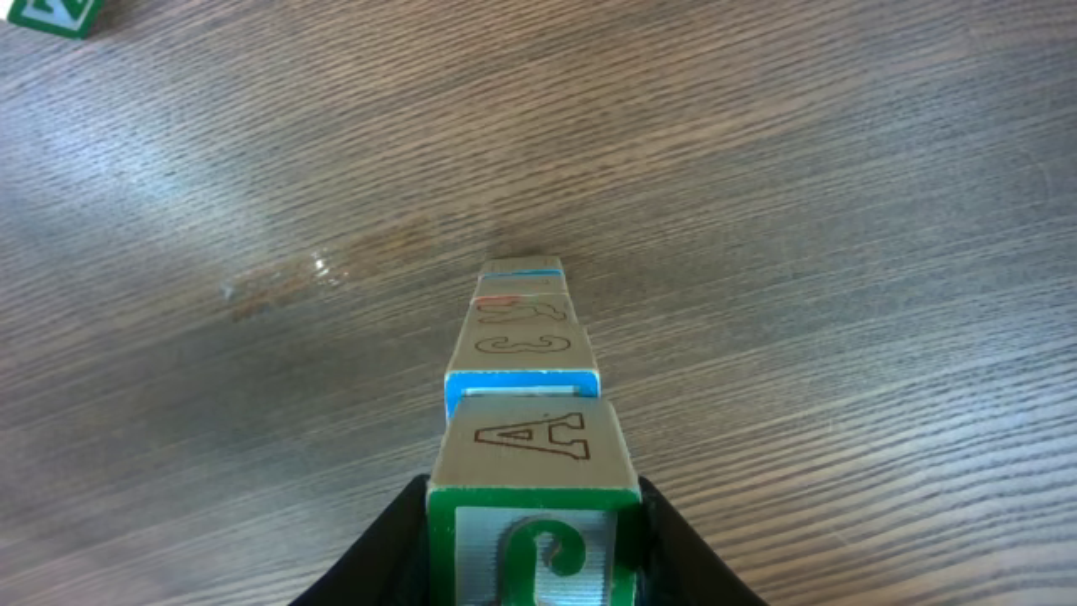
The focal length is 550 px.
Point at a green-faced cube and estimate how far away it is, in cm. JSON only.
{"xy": [532, 499], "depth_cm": 7.5}
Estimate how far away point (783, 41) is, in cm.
20.0
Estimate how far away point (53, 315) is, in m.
0.225
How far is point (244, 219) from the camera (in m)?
0.215
